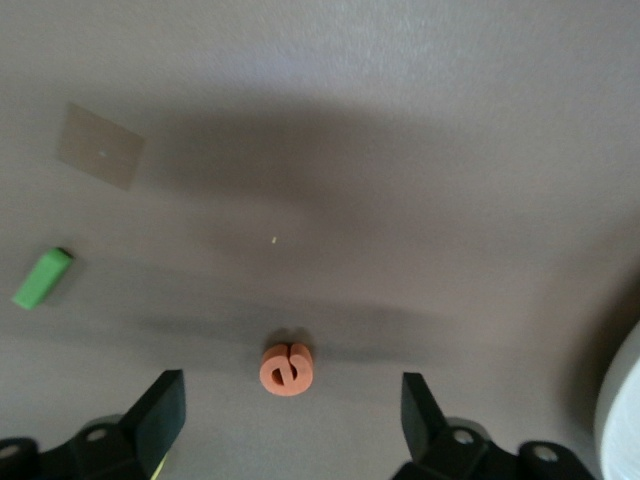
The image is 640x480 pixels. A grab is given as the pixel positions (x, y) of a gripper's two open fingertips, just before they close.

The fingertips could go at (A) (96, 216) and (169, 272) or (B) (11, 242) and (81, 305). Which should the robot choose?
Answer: B

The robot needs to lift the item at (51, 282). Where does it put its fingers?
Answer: [[12, 253], [78, 298]]

